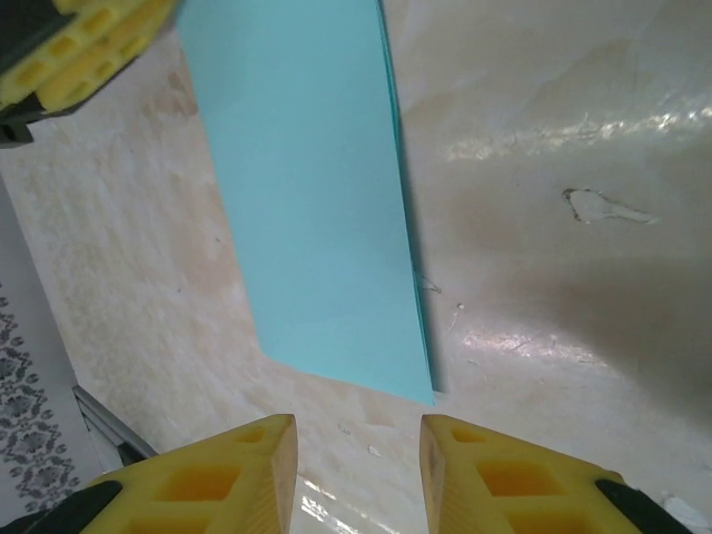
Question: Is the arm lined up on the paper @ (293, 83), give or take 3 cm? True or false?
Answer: false

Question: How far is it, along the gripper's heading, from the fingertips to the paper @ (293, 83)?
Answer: 8.4 cm

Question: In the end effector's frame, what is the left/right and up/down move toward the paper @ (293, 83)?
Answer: left: 2.1 cm, up: 6.6 cm

